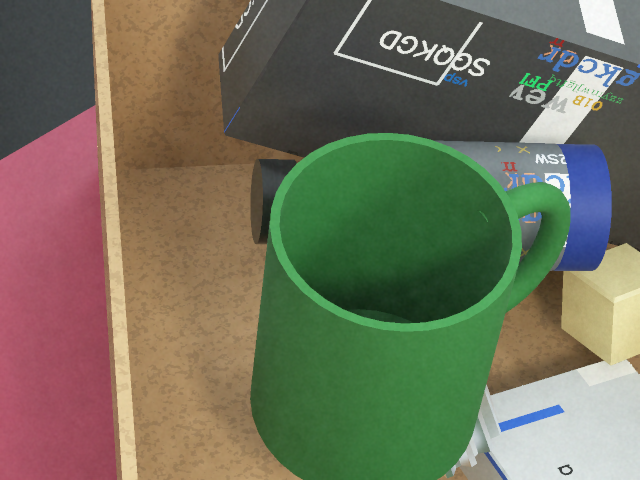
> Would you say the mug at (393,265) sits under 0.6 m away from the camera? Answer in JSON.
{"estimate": false}
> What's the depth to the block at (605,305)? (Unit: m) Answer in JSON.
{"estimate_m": 0.77}
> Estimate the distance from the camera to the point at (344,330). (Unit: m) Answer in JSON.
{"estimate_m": 0.63}
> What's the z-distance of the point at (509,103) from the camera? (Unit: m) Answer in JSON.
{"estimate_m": 0.75}
